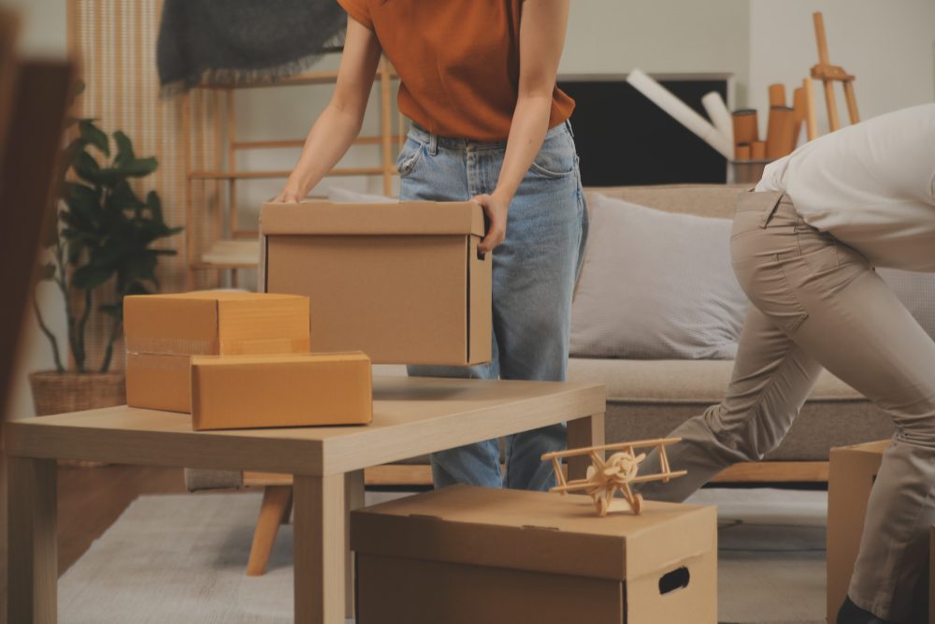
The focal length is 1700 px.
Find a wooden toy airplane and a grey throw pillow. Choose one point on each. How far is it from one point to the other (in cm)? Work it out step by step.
Wooden toy airplane: pixel (613, 471), depth: about 219.1 cm
Grey throw pillow: pixel (656, 287), depth: about 392.9 cm
Offset in the image plane: about 36.2 cm
Depth offset = 392.9 - 219.1 = 173.8 cm
Total distance = sqrt(offset in the image plane^2 + depth offset^2) = sqrt(36.2^2 + 173.8^2) = 177.5 cm
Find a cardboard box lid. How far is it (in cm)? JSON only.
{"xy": [533, 533], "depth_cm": 215.7}
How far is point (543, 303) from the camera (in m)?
2.61
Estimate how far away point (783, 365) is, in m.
2.90
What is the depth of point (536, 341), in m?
2.65
